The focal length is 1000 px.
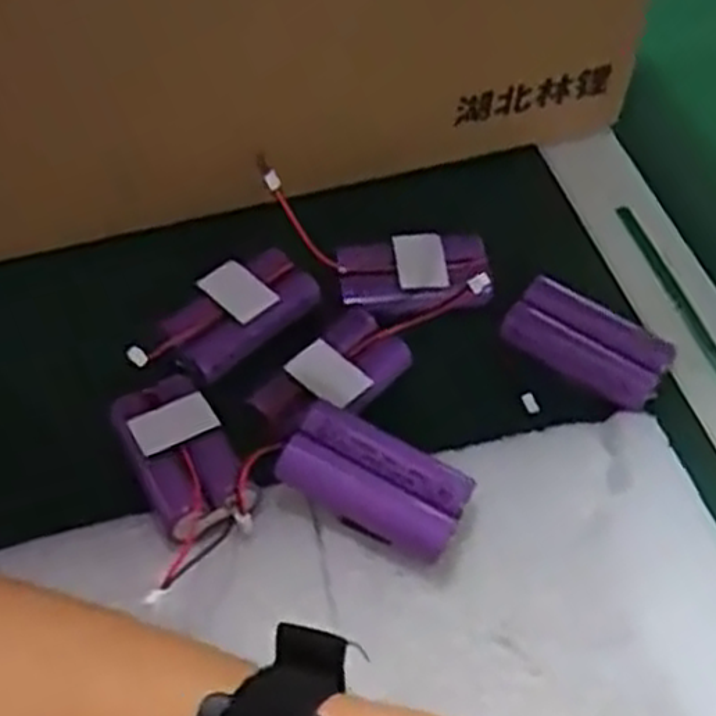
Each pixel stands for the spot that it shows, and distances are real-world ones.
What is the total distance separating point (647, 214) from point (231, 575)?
0.277m

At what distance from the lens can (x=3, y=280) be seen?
44.7 centimetres

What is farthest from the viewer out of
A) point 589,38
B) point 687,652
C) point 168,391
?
point 589,38

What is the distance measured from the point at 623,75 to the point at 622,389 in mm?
179

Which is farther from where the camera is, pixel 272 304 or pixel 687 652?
pixel 272 304

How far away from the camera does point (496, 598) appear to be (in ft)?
1.124

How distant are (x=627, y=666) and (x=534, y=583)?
0.040 m

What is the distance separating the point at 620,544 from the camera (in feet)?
1.178

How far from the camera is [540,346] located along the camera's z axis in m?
0.411

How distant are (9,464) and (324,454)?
0.837 feet

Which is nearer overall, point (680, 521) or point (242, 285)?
point (680, 521)

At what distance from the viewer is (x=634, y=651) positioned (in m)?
0.336

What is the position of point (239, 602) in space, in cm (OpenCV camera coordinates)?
(-4.0, 8.4, 33.8)

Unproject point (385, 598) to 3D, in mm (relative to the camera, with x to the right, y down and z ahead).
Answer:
(9, 83, 344)

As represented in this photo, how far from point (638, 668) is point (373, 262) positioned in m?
0.196

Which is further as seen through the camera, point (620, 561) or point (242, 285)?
point (242, 285)

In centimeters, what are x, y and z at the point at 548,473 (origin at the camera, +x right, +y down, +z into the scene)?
(7.1, 4.4, 37.5)

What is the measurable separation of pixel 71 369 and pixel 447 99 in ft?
0.749

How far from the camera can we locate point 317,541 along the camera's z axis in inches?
13.77

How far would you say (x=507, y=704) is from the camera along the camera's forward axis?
326 millimetres

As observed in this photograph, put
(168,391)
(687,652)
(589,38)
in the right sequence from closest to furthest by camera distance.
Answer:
1. (687,652)
2. (168,391)
3. (589,38)

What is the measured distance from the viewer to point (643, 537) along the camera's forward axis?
1.183ft

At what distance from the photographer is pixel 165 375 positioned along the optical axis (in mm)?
387
